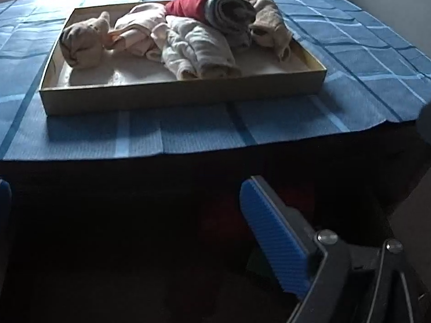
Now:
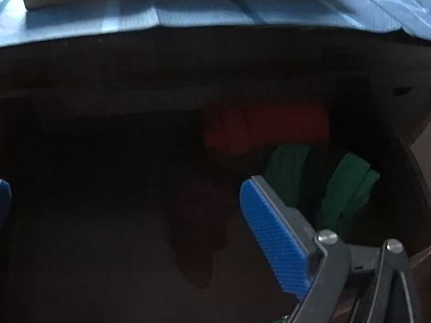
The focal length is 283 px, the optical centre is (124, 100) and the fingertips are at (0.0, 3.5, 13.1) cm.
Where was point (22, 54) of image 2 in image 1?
[45, 167]
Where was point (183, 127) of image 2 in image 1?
[183, 209]
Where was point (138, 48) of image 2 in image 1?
[145, 169]
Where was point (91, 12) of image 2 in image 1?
[105, 127]
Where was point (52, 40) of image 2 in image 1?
[72, 160]
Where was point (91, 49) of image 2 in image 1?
[106, 167]
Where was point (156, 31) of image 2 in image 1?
[160, 156]
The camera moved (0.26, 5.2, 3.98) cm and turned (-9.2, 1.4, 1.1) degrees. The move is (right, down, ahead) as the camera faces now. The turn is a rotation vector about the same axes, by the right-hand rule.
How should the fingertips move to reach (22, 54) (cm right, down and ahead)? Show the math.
In image 1: (45, 167)
Lens distortion: too large to triangulate
Depth ≈ 18.4 cm
Right of the camera ≈ -7.0 cm
Down from the camera ≈ -3.1 cm
Offset = (right, down, depth) - fingertips = (-7.0, -3.1, 18.4) - (0.0, 3.5, 13.1) = (-7.0, -6.6, 5.3) cm
If I closed now, would that point be between the fingertips? no
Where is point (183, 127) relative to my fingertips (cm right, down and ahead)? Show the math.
In image 1: (183, 209)
Lens distortion: too large to triangulate
Depth ≈ 31.3 cm
Right of the camera ≈ 6.7 cm
Down from the camera ≈ 3.1 cm
Offset = (right, down, depth) - fingertips = (6.7, 3.1, 31.3) - (0.0, 3.5, 13.1) = (6.7, -0.4, 18.2) cm
If I closed now, would that point be between the fingertips? no
